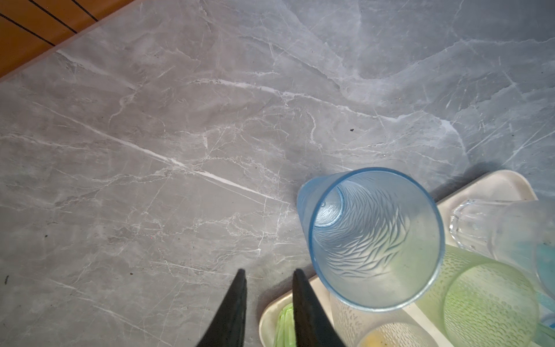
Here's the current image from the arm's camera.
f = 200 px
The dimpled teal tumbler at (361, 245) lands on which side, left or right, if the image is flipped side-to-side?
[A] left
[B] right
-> [A]
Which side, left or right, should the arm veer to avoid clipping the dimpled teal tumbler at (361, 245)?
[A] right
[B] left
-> [B]
